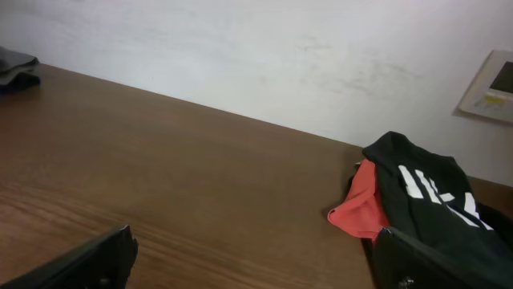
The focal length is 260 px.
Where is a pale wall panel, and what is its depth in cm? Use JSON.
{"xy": [489, 83], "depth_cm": 50.2}
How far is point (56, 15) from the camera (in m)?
0.61
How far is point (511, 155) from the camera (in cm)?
56.6
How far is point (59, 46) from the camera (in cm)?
64.3
